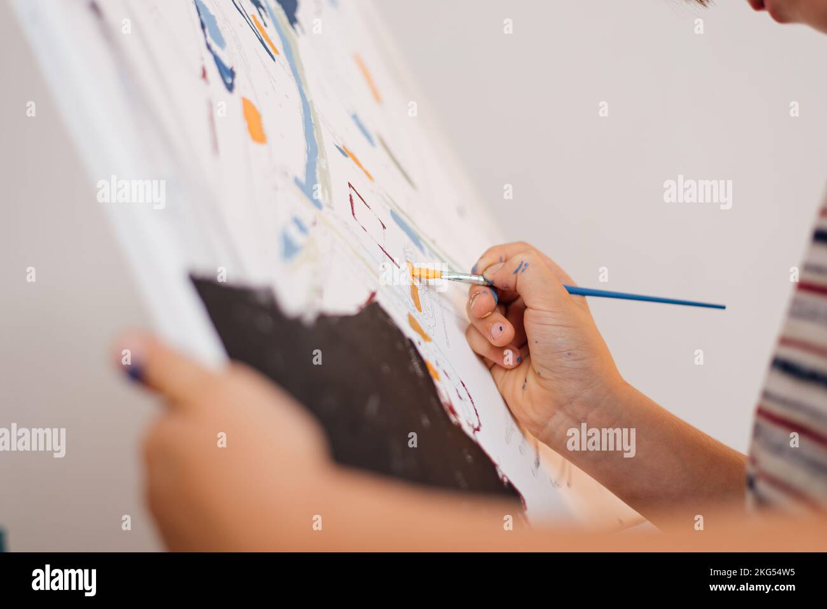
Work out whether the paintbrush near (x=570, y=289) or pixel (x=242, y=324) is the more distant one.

The paintbrush near (x=570, y=289)

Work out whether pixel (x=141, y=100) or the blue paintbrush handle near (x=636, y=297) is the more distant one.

The blue paintbrush handle near (x=636, y=297)

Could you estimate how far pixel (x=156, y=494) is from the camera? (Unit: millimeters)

234 millimeters

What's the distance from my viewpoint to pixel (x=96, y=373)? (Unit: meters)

0.350 meters

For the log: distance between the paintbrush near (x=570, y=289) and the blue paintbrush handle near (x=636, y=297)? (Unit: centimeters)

3.4 centimeters

